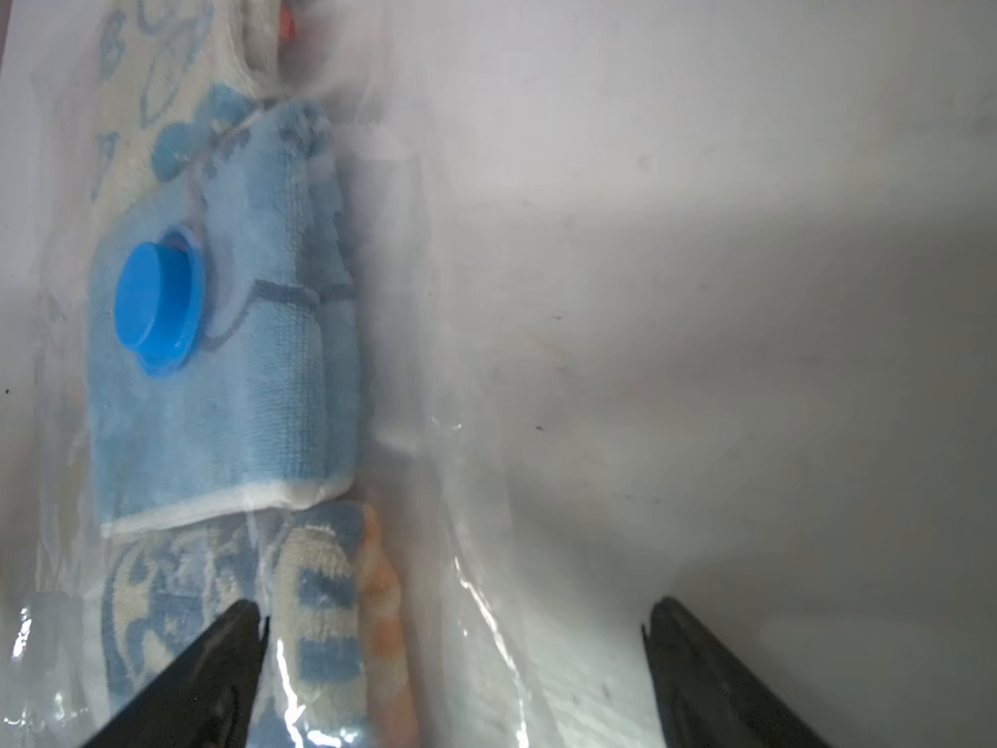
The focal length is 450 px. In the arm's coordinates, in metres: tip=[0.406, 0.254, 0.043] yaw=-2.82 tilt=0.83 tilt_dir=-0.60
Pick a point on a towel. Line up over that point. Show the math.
Towel: at (231, 435)
Spot straight below the gripper: (513, 591)
Gap right in the image ≈ -0.075 m
Gap up in the image ≈ 0.038 m
Image right, in the arm's axes = (cos(yaw), sin(yaw)) = (cos(-2.82), sin(-2.82)) = (-0.949, -0.316)
Image up, in the arm's axes = (-sin(yaw), cos(yaw)) = (0.316, -0.949)
Move = gap right × image right + gap up × image up = -0.075 × (-0.949, -0.316) + 0.038 × (0.316, -0.949) = (0.083, -0.012) m
Target = tip + move = (0.406, 0.254) + (0.083, -0.012) = (0.489, 0.242) m
Distance to move = √(0.083² + (-0.012)²) = 0.084 m
Already lined up (within 0.02 m)? 0.084 ≥ 0.02, so no
